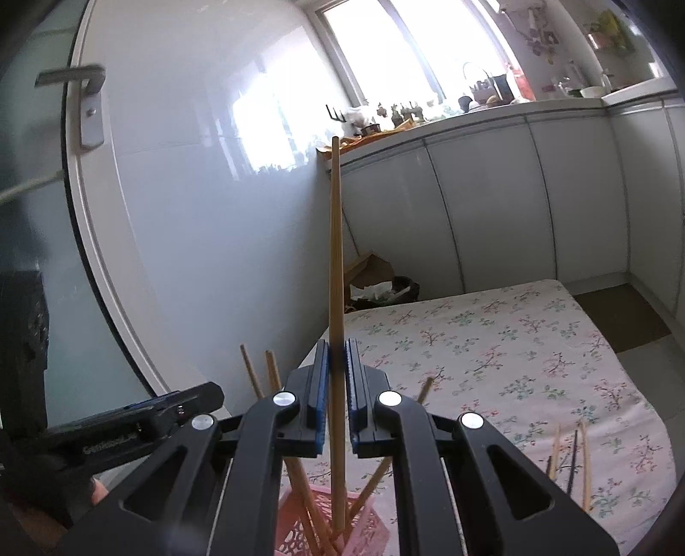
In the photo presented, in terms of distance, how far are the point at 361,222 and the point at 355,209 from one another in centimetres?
5.8

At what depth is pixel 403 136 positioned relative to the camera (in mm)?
806

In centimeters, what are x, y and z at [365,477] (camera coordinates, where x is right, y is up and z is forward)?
(3.3, -23.4, 25.5)

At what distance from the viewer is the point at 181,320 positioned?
43.5 cm

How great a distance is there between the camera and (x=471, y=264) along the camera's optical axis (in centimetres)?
90.2

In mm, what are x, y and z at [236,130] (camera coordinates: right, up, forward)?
(-282, 425, 604)

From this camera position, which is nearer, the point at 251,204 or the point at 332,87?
the point at 251,204

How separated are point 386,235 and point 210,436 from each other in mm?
1004

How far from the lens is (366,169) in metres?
0.930

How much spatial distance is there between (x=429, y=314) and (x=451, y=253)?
18.45 inches

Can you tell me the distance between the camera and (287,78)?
2.781ft

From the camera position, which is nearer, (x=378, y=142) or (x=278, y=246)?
(x=278, y=246)

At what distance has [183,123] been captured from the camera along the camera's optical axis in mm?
453

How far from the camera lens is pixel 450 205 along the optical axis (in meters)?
0.853

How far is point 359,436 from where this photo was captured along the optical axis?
6.6 cm

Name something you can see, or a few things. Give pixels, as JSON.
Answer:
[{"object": "basket", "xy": [367, 530]}, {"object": "handle", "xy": [85, 103]}]

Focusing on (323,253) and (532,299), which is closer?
(532,299)

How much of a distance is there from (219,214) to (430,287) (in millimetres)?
810
